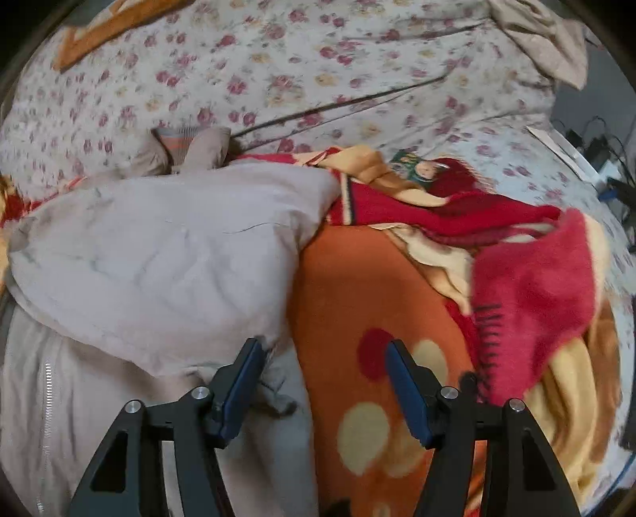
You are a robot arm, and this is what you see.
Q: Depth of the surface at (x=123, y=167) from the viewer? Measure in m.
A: The depth is 0.270 metres.
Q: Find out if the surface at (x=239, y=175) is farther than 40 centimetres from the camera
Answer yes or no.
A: no
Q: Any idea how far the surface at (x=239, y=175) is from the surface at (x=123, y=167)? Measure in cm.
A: 27.6 centimetres or so.
